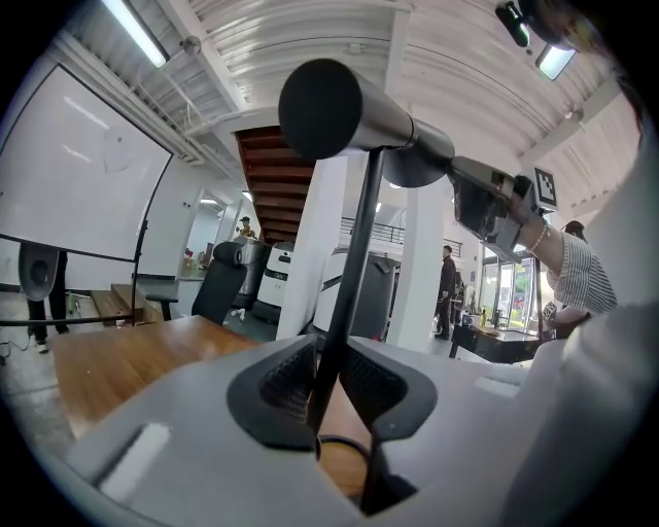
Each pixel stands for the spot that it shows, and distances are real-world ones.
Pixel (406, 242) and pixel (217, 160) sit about 3.27 m from each other.
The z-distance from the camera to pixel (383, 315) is 1.33 m.
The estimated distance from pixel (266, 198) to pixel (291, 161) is 0.92 m.
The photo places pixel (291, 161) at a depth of 2.07 m.
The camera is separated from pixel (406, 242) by 1.13 m.
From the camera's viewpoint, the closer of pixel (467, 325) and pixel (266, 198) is pixel (467, 325).
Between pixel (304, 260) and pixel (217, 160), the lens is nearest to pixel (304, 260).
